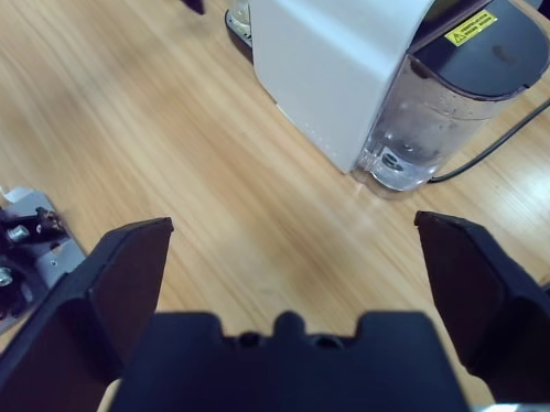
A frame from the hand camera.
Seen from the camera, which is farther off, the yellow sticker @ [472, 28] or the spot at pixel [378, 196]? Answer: The spot at pixel [378, 196].
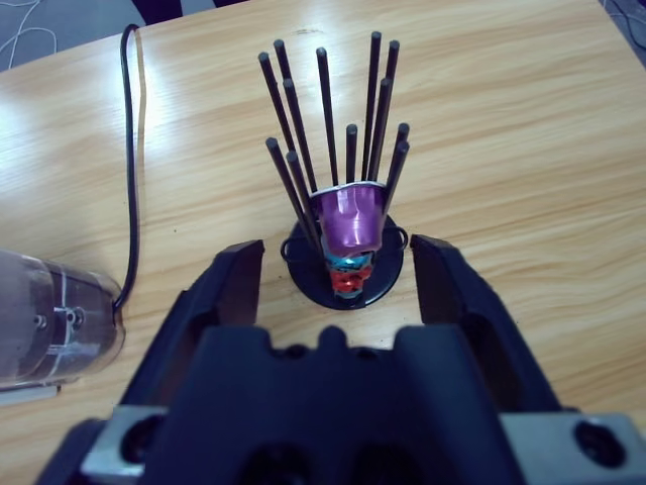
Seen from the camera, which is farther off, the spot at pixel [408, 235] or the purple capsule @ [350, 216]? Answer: The spot at pixel [408, 235].
